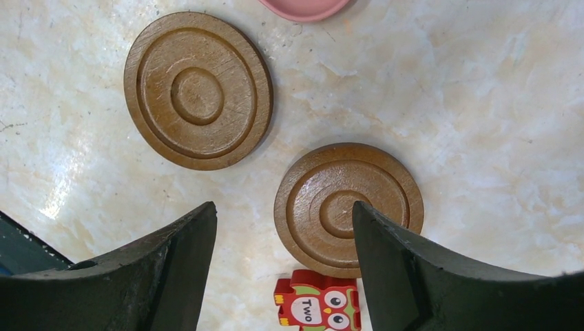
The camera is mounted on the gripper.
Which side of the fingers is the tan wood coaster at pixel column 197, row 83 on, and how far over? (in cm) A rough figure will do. 6 centimetres to the left.
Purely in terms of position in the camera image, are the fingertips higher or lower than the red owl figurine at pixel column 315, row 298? Higher.
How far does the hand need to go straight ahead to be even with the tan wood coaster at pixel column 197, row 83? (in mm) 102 millimetres.
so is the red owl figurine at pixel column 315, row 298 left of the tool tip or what No.
